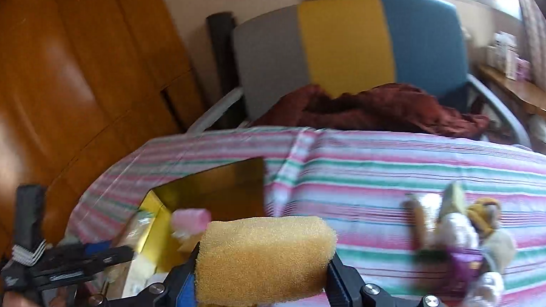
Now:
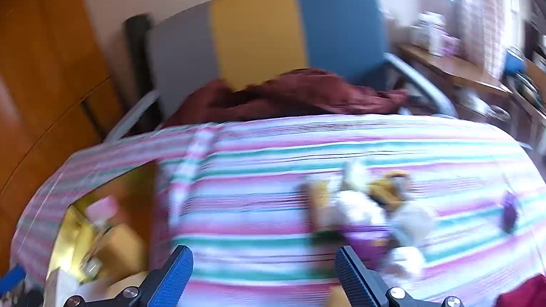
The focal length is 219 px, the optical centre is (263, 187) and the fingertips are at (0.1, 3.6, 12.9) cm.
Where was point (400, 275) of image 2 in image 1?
[486, 298]
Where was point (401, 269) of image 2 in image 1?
[489, 292]
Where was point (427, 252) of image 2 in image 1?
[506, 279]
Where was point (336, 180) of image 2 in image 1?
[437, 200]
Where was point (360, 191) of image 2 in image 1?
[464, 215]
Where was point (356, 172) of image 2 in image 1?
[458, 196]
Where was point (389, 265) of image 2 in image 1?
[478, 288]
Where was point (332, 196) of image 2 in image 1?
[435, 216]
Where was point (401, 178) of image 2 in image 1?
[494, 206]
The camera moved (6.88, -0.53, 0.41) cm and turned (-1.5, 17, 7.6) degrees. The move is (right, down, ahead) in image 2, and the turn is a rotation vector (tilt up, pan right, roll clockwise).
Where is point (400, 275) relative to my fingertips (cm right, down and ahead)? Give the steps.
Same point in image 1: (486, 298)
Lens distortion: too large to triangulate
Depth by eye ≈ 18.0 cm
Right of the camera ≈ 14.2 cm
Down from the camera ≈ 9.1 cm
Offset = (right, down, depth) − fingertips = (14.2, 9.1, 18.0) − (0.1, 3.6, 12.9) = (14.1, 5.5, 5.1) cm
Between the fingers? no
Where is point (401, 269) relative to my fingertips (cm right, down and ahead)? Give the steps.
Same point in image 1: (489, 292)
Lens distortion: too large to triangulate
Depth by eye ≈ 18.1 cm
Right of the camera ≈ 14.3 cm
Down from the camera ≈ 8.4 cm
Offset = (right, down, depth) − fingertips = (14.3, 8.4, 18.1) − (0.1, 3.6, 12.9) = (14.2, 4.8, 5.2) cm
Between the fingers? no
